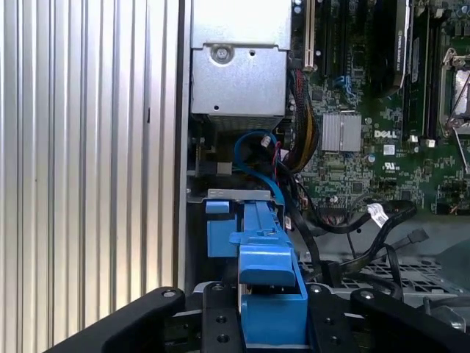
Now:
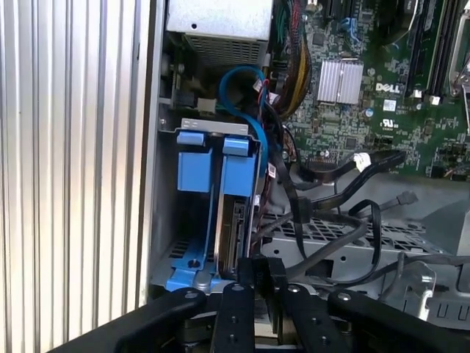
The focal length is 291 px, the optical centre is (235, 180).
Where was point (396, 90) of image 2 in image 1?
[394, 136]
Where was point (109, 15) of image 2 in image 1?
[120, 85]
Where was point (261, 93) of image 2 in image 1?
[275, 154]
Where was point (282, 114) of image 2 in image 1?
[293, 169]
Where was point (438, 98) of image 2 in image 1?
[433, 141]
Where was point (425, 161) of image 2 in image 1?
[429, 199]
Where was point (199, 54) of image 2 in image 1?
[216, 125]
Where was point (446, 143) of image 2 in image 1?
[446, 181]
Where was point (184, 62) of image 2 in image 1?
[204, 135]
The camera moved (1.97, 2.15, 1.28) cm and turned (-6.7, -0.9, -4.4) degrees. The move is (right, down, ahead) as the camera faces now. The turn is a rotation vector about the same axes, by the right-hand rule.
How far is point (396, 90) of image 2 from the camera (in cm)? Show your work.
In image 1: (394, 136)
Lens distortion: small
Without the rotation = (394, 136) rotated by (6.7, 0.9, 4.4) degrees = (408, 113)
Disparity in y = 113 - 90 = 23 px
Pixels from centre = 113 - 180 = -67 px
Depth = (focal length * move down - pixels from centre * move ahead) / disparity = (291 * 2.15 - (-67) * 1.28) / 23 = (625.65 - (-85.76)) / 23 = 711.41 / 23 = 30.9 cm
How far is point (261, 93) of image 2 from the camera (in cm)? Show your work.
In image 1: (275, 154)
Lens distortion: small
Without the rotation = (275, 154) rotated by (6.7, 0.9, 4.4) degrees = (284, 123)
Disparity in y = 123 - 93 = 30 px
Pixels from centre = 123 - 180 = -57 px
Depth = (focal length * move down - pixels from centre * move ahead) / disparity = (291 * 2.15 - (-57) * 1.28) / 30 = (625.65 - (-72.96)) / 30 = 698.61 / 30 = 23.3 cm
